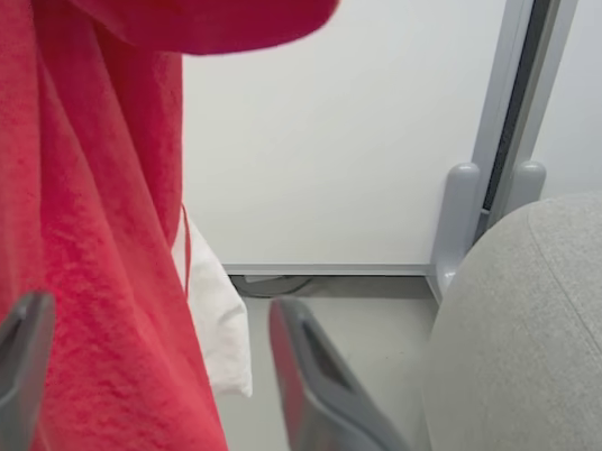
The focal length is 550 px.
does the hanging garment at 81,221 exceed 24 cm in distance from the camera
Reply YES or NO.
NO

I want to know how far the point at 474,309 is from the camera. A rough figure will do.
around 49 cm

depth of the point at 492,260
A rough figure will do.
around 49 cm

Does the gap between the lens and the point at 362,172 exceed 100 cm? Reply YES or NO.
NO

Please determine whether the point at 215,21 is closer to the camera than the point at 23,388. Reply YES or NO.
NO

